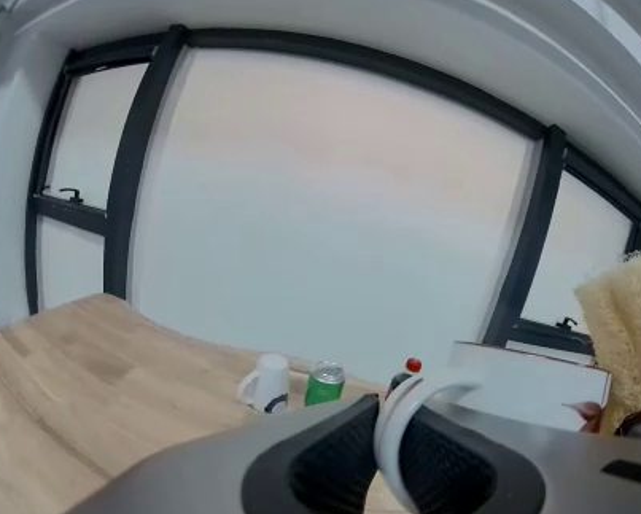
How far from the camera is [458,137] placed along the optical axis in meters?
0.79

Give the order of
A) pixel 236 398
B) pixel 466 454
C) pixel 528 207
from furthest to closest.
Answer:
pixel 528 207, pixel 236 398, pixel 466 454

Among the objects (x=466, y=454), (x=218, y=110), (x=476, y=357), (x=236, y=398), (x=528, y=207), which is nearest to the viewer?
(x=466, y=454)

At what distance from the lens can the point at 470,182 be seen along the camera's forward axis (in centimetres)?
79.5

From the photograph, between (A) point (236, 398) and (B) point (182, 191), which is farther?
(B) point (182, 191)

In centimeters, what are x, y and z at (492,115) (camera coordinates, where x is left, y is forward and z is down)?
(-64.6, 73.7, -59.6)

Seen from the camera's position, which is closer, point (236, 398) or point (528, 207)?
point (236, 398)

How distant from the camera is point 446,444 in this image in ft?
0.19

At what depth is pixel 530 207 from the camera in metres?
0.71

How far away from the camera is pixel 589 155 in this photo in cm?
61.1

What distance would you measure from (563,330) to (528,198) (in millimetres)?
639

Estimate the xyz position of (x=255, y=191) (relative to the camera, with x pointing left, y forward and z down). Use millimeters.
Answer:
(245, 907, -241)

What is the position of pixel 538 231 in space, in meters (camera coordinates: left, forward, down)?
(-0.829, 0.691, -0.121)

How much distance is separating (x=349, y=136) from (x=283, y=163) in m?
0.26

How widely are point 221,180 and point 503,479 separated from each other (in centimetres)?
104.3

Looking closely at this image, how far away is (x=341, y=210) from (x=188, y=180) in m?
0.62

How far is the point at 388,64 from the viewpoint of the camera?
74.6 centimetres

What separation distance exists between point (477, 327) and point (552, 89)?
0.97m

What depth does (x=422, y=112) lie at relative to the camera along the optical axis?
0.80 m

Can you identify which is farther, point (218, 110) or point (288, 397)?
point (218, 110)

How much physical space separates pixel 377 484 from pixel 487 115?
1209 mm

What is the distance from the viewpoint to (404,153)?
0.82 meters

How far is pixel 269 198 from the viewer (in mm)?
902
